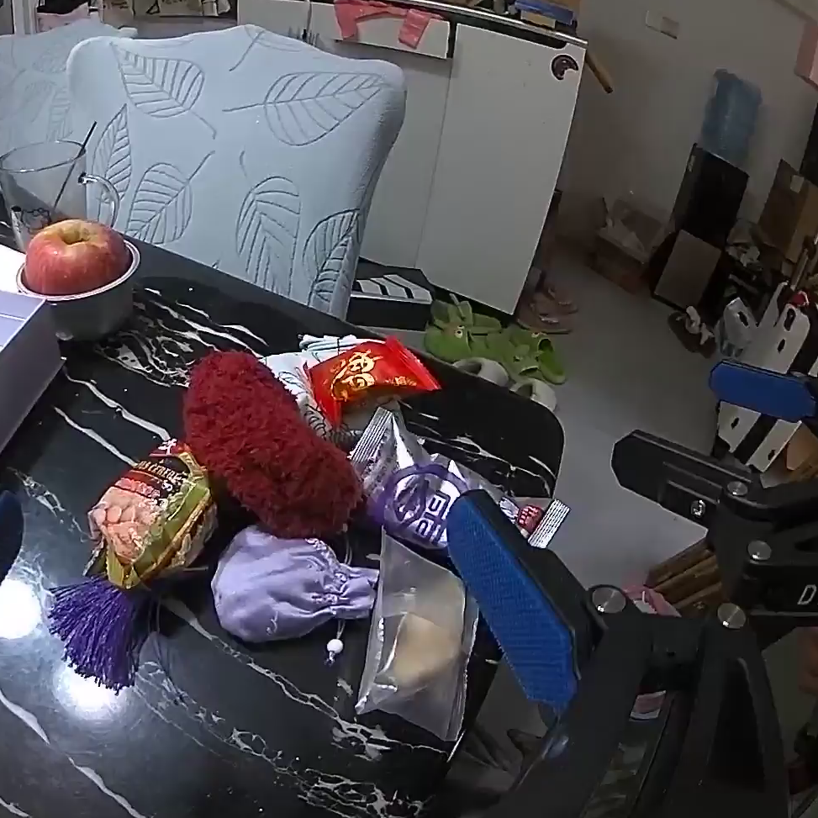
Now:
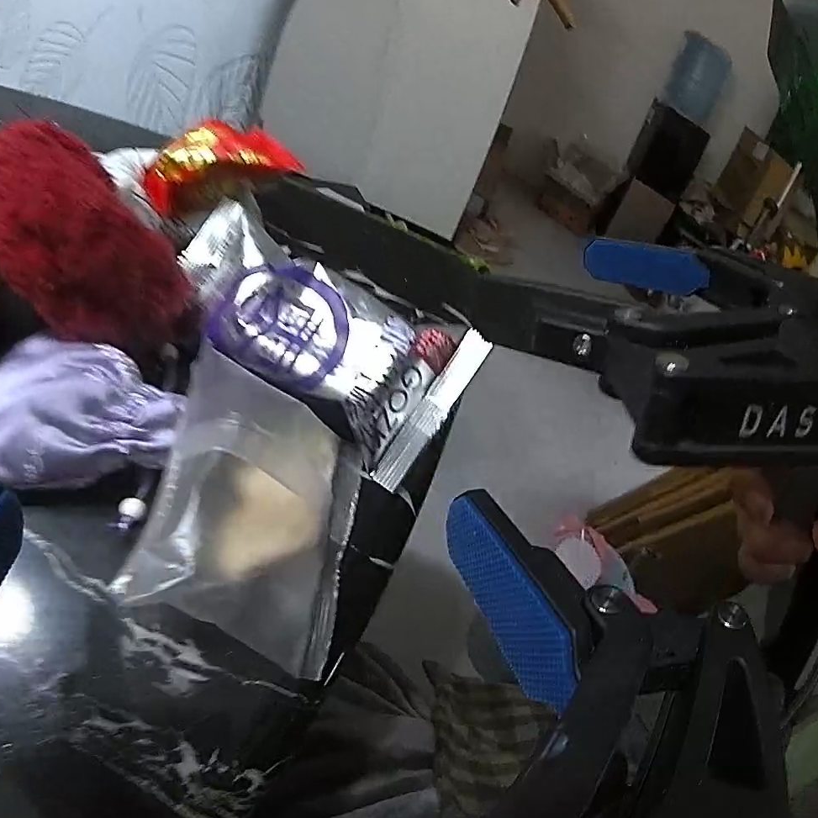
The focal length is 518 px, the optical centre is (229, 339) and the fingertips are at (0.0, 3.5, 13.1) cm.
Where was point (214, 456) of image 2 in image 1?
[403, 617]
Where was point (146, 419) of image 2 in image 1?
[349, 591]
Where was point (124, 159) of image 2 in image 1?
[289, 366]
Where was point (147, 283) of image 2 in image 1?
[341, 495]
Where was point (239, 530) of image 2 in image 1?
[415, 658]
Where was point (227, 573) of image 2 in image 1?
[412, 686]
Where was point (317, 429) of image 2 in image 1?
[455, 582]
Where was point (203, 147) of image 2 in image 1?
[365, 373]
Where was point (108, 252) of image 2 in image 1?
[320, 483]
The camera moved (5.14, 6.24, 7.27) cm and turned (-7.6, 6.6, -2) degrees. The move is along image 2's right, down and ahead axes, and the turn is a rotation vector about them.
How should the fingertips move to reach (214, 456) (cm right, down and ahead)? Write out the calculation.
Same point in image 1: (403, 617)
Lens distortion: too large to triangulate
Estimated depth ~ 13.8 cm
Right of the camera = (x - centre x) * depth / focal length = (214 - 229) * 13.8 / 518 = -0.4 cm
Down from the camera = (y - centre y) * depth / focal length = (456 - 339) * 13.8 / 518 = 3.1 cm
From the fingertips = (right, down, depth) - fingertips = (-0.4, 3.1, 13.8) - (0.0, 3.5, 13.1) = (-0.4, -0.4, 0.7) cm
Between the fingers? maybe
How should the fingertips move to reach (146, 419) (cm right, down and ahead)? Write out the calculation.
Same point in image 1: (349, 591)
Lens distortion: too large to triangulate
Estimated depth ~ 15.6 cm
Right of the camera = (x - centre x) * depth / focal length = (146 - 229) * 15.6 / 518 = -2.5 cm
Down from the camera = (y - centre y) * depth / focal length = (419 - 339) * 15.6 / 518 = 2.4 cm
From the fingertips = (right, down, depth) - fingertips = (-2.5, 2.4, 15.6) - (0.0, 3.5, 13.1) = (-2.5, -1.1, 2.5) cm
Between the fingers? no
